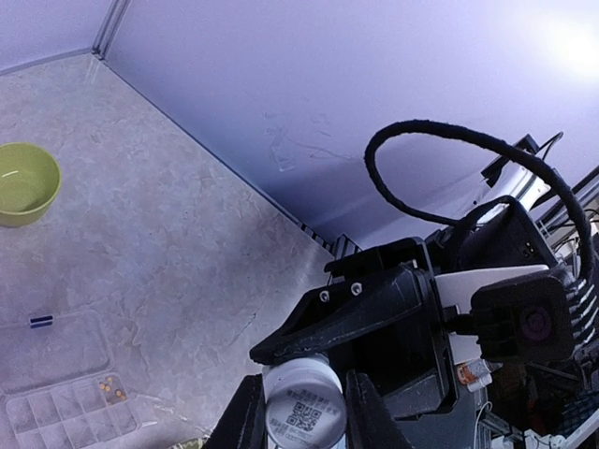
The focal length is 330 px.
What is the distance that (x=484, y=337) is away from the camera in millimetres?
123

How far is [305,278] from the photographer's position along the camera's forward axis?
570 mm

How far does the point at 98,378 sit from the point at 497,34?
30.12 inches

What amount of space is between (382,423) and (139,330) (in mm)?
344

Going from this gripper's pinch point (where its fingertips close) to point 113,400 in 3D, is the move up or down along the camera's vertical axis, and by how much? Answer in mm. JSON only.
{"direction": "down", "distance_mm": 127}

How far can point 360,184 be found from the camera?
66.7 cm

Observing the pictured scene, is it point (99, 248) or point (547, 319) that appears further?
point (99, 248)

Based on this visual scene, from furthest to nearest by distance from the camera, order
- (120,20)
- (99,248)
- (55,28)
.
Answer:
(120,20) > (55,28) > (99,248)

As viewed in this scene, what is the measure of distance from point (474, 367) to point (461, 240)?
61.1cm

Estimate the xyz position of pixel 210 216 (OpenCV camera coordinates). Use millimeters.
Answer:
(-145, -14, 518)

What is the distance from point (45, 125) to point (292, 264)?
0.478 metres

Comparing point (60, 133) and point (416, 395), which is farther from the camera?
point (60, 133)

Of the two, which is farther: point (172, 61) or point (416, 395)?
point (172, 61)

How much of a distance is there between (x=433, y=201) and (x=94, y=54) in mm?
803

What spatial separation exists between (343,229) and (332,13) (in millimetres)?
451

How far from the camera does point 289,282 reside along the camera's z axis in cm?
54.2

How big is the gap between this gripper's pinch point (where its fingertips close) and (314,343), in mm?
25

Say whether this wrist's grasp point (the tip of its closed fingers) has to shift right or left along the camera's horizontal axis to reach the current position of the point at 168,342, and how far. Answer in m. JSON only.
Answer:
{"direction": "left", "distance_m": 0.154}

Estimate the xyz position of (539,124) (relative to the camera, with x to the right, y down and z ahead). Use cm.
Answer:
(46.1, -19.3, 50.2)

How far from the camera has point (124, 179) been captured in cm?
44.5

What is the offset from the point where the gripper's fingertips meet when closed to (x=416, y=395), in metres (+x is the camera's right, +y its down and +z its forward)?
(0.050, 0.025, 0.034)

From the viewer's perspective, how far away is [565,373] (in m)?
2.134

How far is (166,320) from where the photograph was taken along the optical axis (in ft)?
1.193

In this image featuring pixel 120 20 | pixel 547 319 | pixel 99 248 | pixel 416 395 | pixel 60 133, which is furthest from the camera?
pixel 120 20

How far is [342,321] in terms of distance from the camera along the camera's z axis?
126 mm

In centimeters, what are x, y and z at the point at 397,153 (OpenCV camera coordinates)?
(18.7, -13.7, 61.1)

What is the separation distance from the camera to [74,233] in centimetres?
34.3
